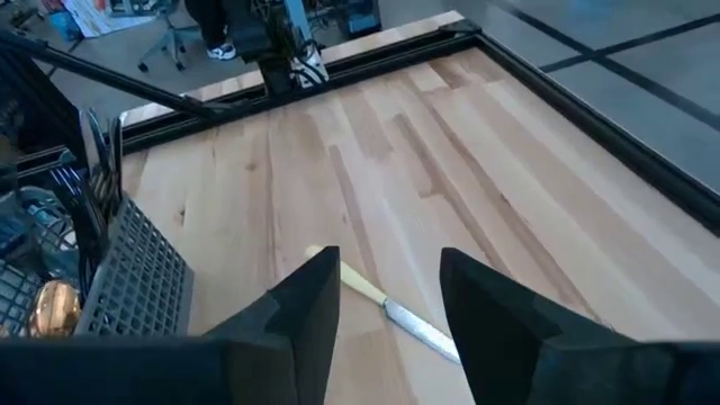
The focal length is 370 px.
With point (614, 141) as zero, what's the depth of point (61, 27)?
[A] 0.87 m [B] 1.32 m [C] 1.99 m [D] 3.01 m
D
Tell me which of point (694, 71) and point (615, 223) sits nearer to the lens.
[A] point (615, 223) [B] point (694, 71)
A
Can you see whether point (144, 131) or point (200, 260) is farther from the camera?
[A] point (200, 260) [B] point (144, 131)
B
Is point (307, 171) in excess of 0.29 m from the lens?
[A] No [B] Yes
B
What distance separates point (61, 27) from point (307, 171)?
[A] 19.98 m [B] 9.26 m [C] 1.99 m [D] 4.30 m
D
